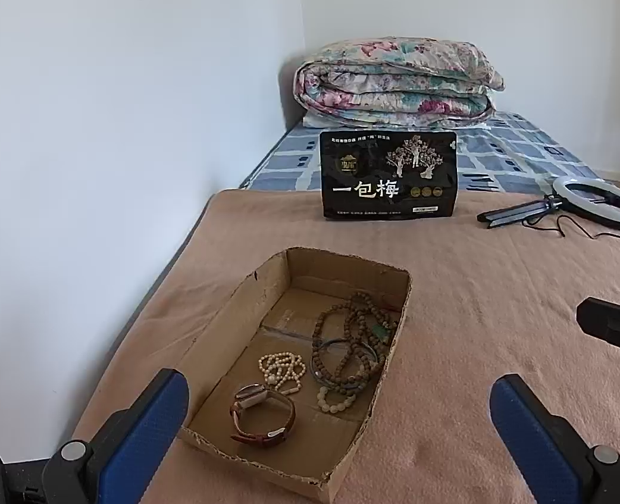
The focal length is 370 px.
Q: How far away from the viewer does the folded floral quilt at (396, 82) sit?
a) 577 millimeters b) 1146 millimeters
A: b)
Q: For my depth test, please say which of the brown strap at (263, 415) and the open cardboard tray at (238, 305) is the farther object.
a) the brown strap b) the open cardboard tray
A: b)
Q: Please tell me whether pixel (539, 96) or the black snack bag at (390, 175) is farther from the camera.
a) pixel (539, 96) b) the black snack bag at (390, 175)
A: a)
